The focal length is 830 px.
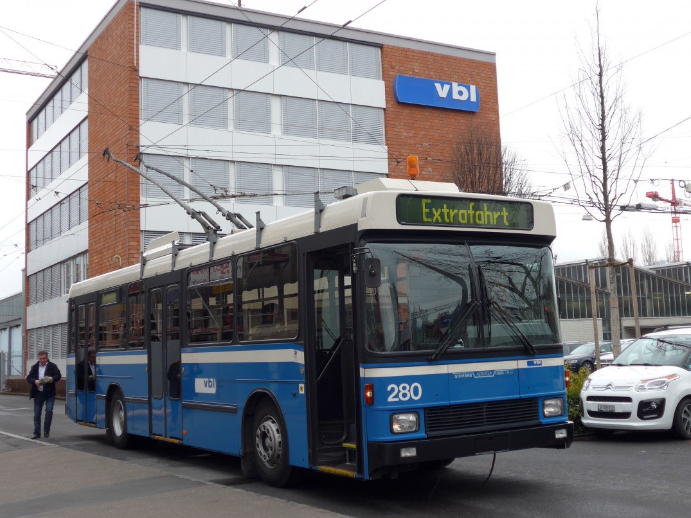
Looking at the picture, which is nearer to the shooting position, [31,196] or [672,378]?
[672,378]

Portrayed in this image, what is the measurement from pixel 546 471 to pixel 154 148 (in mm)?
23594

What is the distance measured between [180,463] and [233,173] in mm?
20508

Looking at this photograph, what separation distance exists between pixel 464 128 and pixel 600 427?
2486cm

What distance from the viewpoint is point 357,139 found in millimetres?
34173

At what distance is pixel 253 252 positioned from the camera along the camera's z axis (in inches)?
392

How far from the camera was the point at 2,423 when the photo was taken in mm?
22771

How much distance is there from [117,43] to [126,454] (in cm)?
2179

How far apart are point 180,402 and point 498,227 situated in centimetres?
559

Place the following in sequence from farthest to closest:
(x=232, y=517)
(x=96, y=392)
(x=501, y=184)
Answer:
1. (x=501, y=184)
2. (x=96, y=392)
3. (x=232, y=517)

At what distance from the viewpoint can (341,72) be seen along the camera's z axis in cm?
3399

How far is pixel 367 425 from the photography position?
758 cm

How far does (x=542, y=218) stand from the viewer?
879 centimetres

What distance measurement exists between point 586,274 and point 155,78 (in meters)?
36.5

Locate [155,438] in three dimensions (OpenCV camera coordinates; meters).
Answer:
(-2.88, 2.73, 12.68)

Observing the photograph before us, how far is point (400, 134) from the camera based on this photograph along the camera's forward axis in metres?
35.0

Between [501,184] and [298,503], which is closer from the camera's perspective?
[298,503]

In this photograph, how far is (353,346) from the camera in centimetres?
792

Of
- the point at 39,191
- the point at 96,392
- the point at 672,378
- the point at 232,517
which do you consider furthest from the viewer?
the point at 39,191

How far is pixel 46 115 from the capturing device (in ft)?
137

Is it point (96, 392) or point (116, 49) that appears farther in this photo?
point (116, 49)

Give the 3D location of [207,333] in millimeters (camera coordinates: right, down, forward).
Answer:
(-1818, 985, 10958)

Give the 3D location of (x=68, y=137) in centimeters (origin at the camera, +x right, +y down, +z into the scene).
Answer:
(-1253, -548, 3774)
